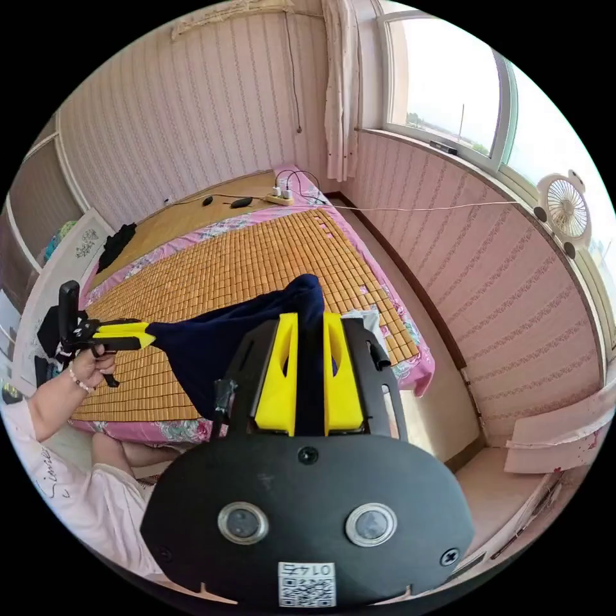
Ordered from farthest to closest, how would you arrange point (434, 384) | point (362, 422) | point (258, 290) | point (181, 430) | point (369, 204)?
point (369, 204) > point (434, 384) > point (258, 290) > point (181, 430) > point (362, 422)

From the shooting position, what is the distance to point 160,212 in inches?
47.84

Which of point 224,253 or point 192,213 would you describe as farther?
point 192,213

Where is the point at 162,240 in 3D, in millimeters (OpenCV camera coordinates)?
(-957, -485, 890)

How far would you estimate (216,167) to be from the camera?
1203 mm

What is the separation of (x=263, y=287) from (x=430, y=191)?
99.3cm

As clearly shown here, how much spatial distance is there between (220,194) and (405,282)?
5.208 feet

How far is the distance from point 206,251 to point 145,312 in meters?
0.389

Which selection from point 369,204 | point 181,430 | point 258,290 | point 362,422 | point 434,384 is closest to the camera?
point 362,422

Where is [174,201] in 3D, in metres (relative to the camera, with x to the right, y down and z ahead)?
(-1.329, -1.120, 1.279)

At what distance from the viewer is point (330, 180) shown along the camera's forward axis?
1.618 meters

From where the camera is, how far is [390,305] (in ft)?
1.654

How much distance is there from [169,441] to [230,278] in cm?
58.7

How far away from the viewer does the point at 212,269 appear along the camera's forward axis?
66.0 cm

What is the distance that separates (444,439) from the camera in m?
0.683

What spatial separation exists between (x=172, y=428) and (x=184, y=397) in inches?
4.20

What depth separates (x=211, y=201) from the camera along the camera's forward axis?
3.486ft

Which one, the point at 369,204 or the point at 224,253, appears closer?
the point at 224,253

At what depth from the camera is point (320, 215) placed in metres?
0.796

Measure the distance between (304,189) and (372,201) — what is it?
2.103ft

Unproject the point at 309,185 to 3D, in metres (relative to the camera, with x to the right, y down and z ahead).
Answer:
(0.005, -0.858, 1.021)

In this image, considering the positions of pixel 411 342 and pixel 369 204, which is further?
pixel 369 204

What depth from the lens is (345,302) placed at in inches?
20.65
